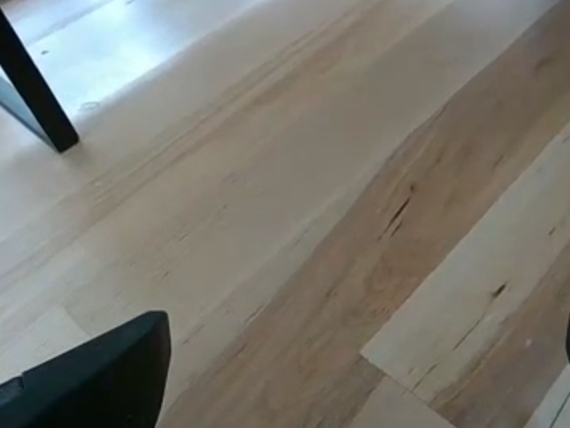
Query: is the camera less than 2.5 inches away from pixel (513, 289)
True or false?
Result: False.
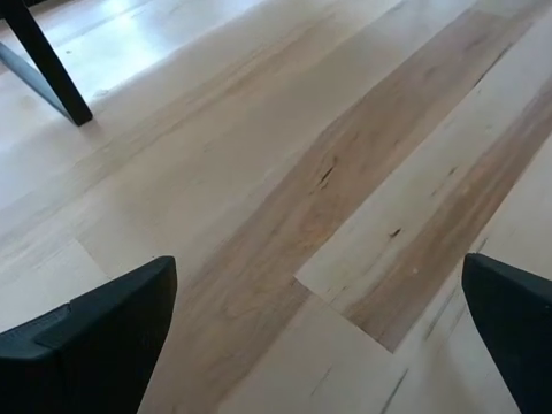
Query: is the camera less than 17 inches away from pixel (282, 25)
True or false?
Result: True.
